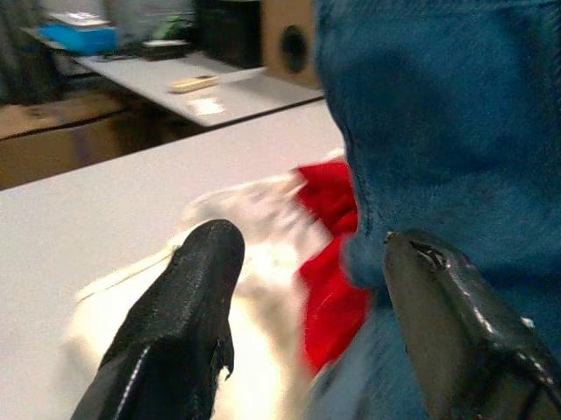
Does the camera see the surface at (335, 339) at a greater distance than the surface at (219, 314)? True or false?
True

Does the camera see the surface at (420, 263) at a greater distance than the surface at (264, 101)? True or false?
False

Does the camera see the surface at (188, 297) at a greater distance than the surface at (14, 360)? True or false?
False

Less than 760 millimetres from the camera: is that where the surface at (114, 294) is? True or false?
True

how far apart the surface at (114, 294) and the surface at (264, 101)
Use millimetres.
638 millimetres

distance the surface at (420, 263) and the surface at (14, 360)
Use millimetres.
349 millimetres

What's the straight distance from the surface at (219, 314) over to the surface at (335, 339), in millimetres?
172 millimetres

